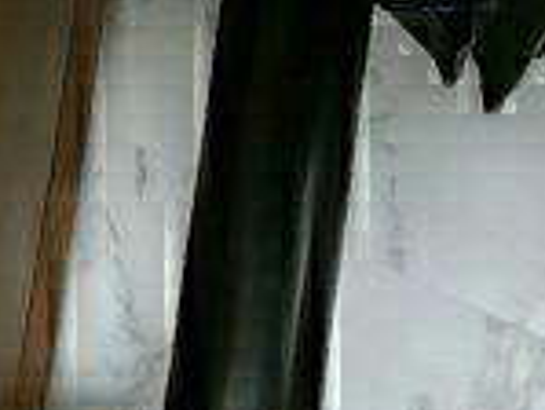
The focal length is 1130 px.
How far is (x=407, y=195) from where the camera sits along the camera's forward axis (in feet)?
0.751

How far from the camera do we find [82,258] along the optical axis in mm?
231

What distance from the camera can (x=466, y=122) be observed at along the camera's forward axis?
9.10 inches

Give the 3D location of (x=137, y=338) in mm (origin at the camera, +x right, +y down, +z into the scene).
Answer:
(-27, 27, 226)

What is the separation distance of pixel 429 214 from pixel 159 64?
0.064 metres

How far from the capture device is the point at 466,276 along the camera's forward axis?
0.225 metres

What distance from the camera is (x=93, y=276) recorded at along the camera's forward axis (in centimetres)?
23.0

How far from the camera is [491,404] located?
0.220 meters

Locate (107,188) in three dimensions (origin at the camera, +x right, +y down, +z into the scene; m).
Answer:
(-0.034, -0.003, 0.233)

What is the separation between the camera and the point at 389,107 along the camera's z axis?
0.232 metres

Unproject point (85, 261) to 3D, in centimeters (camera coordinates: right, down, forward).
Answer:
(-3.8, 1.2, 23.0)

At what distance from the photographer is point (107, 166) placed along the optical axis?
23.4 cm

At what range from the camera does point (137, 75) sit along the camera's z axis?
23.7 centimetres
